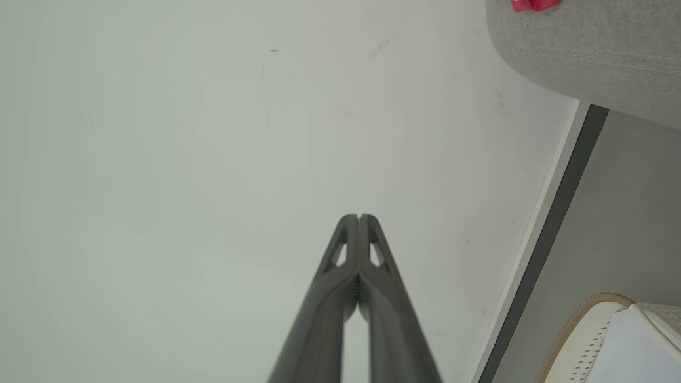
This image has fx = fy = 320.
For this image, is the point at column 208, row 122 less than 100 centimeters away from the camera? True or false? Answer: true
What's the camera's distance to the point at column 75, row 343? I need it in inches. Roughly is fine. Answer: 30 inches
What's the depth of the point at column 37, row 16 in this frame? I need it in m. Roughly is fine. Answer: 0.48 meters
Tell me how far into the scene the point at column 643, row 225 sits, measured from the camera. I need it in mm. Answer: 474 millimeters
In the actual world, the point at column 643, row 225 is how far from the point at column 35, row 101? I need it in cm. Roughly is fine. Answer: 101 centimeters
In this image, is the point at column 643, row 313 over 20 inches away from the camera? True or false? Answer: false
